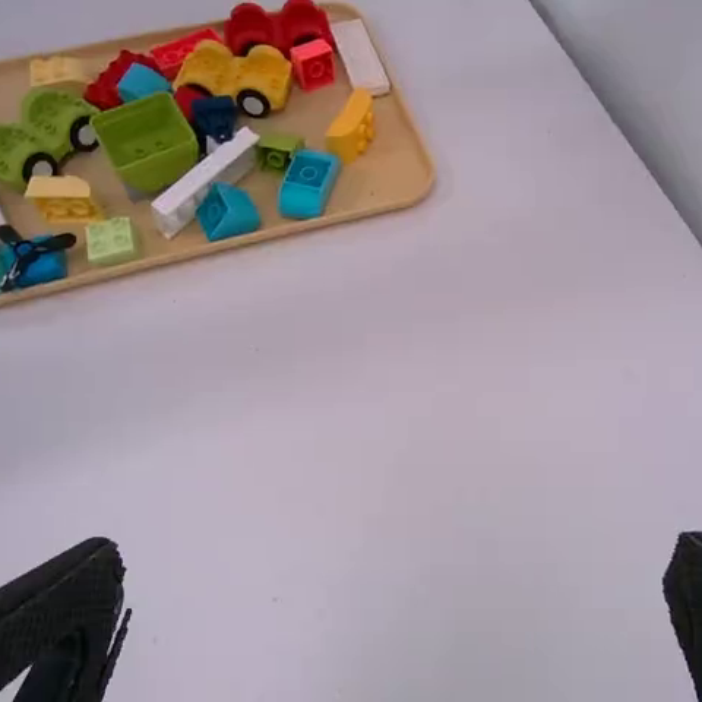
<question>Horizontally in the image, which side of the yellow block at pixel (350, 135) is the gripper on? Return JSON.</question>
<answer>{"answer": "right"}</answer>
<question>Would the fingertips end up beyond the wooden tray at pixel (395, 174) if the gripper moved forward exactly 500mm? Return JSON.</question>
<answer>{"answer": true}</answer>
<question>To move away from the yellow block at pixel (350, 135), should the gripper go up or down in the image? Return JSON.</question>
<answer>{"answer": "down"}</answer>
